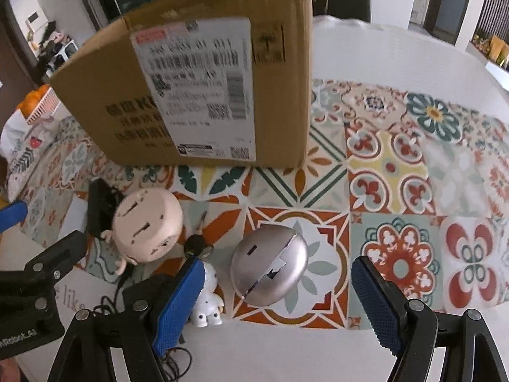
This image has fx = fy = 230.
- Across the image, toward the cardboard box near (131,111), which way does the silver mouse need to go? Left or right?
- left
- To be placed on the silver mouse, does the cardboard box near (131,111) have to go down or up in the frame?
- down
- Does the silver mouse stay within the width that fits between gripper fingers opened to 8 centimeters? Write 1 for yes and 0 for no.
- 1
